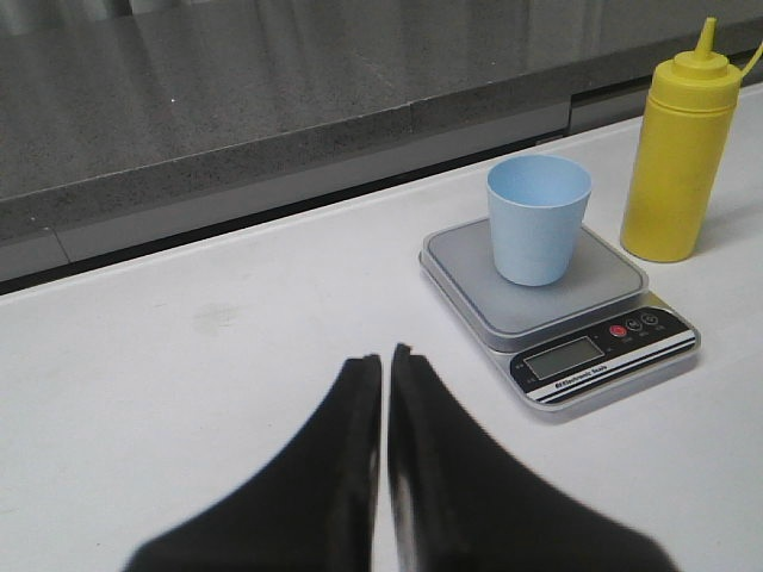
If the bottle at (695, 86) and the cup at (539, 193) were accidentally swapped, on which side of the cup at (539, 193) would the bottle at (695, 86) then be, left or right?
left
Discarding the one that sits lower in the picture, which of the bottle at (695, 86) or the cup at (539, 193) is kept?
the bottle
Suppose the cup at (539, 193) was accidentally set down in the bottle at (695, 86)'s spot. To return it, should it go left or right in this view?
left
